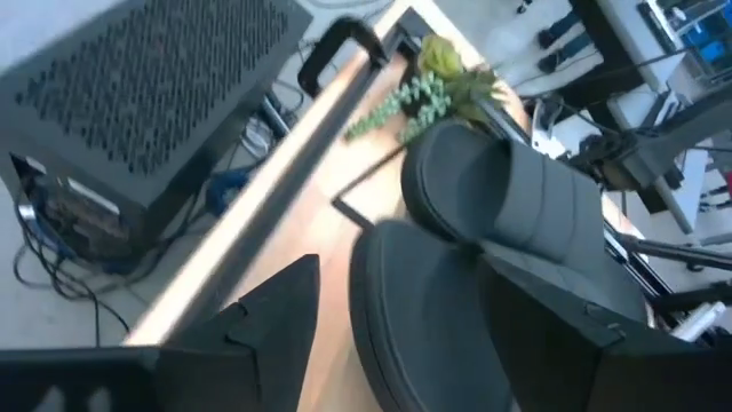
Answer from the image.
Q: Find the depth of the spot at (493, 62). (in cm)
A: Around 253.3cm.
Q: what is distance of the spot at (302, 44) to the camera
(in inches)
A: Around 52.5in.
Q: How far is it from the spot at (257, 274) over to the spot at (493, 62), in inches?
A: Around 104.1in.
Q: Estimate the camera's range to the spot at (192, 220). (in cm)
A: Around 111.0cm.
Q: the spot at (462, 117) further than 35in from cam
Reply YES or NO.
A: NO.
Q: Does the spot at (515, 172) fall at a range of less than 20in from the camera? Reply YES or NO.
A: YES.
